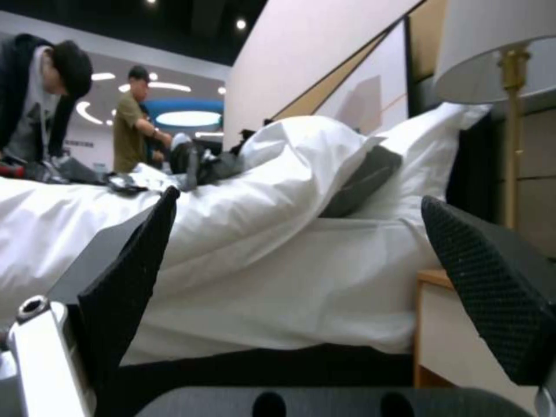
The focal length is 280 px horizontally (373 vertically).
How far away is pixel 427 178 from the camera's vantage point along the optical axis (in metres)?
0.807

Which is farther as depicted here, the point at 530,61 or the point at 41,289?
the point at 530,61

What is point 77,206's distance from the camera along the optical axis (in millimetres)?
446

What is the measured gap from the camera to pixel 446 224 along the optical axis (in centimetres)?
10.4

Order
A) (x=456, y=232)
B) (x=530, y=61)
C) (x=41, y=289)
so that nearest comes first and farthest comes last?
(x=456, y=232)
(x=41, y=289)
(x=530, y=61)

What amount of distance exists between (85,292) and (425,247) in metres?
0.754

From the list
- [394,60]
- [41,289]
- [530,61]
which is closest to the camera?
[41,289]

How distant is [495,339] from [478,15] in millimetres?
664

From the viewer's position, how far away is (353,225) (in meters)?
0.660

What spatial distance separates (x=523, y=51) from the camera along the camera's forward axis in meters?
0.612

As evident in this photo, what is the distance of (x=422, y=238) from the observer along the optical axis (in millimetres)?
697

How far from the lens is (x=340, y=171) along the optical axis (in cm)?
64.7

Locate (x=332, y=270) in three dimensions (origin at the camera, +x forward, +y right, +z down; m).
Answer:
(0.613, 0.120, 0.100)

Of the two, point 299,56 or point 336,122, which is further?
point 299,56

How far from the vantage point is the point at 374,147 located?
748mm

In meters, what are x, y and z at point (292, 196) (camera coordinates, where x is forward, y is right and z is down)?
(0.551, 0.029, -0.018)

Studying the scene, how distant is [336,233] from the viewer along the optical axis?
2.098 ft

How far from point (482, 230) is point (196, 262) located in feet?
1.410

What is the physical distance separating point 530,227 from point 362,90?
74.7 cm

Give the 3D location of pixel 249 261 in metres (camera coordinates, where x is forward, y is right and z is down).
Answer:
(0.512, -0.050, 0.072)

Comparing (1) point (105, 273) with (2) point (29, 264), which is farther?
(2) point (29, 264)

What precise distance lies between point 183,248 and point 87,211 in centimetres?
15.6

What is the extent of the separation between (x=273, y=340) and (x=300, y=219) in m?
0.186
